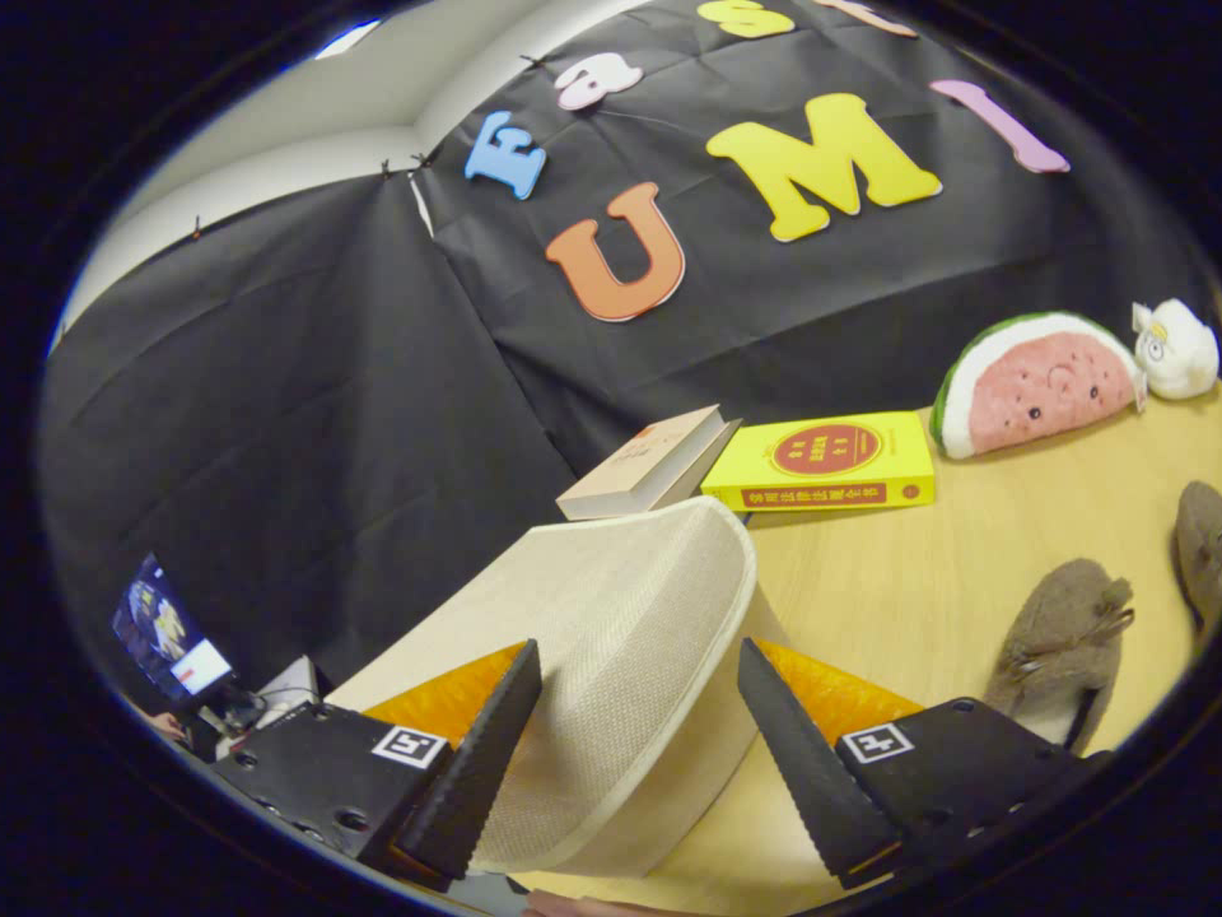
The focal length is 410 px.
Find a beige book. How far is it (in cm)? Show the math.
Pixel: (651, 461)
Opposite edges: (557, 502), (728, 439)
Apparent size = sqrt((728 - 557)^2 + (502 - 439)^2) = 182 px
Real size ≈ 27.1 cm
Depth = focal length * real size / apparent size = 410 * 27.1 / 182 = 61.0 cm
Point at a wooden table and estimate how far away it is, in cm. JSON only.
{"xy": [919, 561], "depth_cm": 29.6}
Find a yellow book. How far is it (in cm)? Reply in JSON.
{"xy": [821, 461], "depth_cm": 44.7}
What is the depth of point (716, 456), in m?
0.583
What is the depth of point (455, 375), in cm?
98.1
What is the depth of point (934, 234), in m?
0.456
